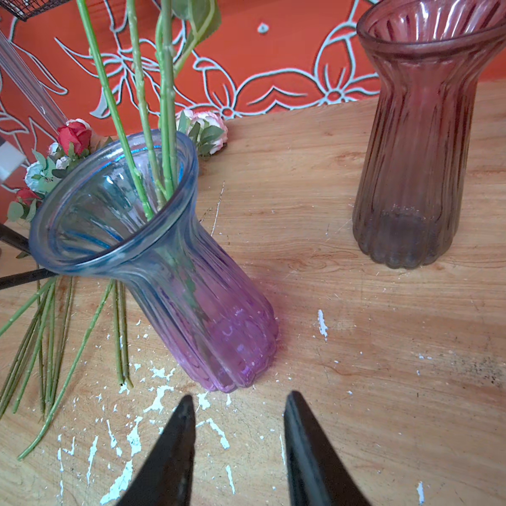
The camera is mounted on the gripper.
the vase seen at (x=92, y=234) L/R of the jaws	Left
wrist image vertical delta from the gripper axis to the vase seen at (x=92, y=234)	Up 1.2 centimeters
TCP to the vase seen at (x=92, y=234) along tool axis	10.4 centimeters
